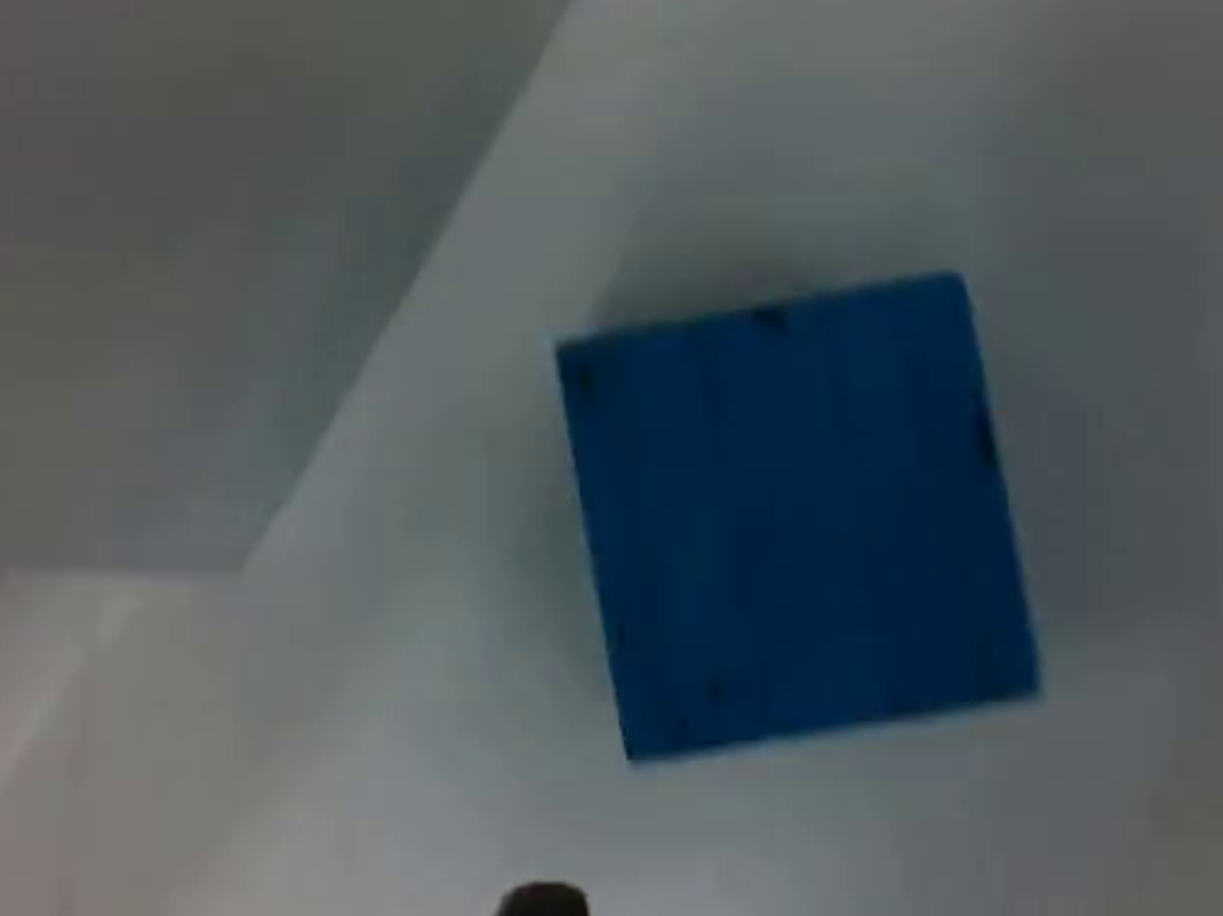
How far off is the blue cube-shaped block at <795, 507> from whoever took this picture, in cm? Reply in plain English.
The camera sees the blue cube-shaped block at <795, 507> at a depth of 17.3 centimetres.
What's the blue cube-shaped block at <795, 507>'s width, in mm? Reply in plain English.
The width across the blue cube-shaped block at <795, 507> works out to 49 millimetres.
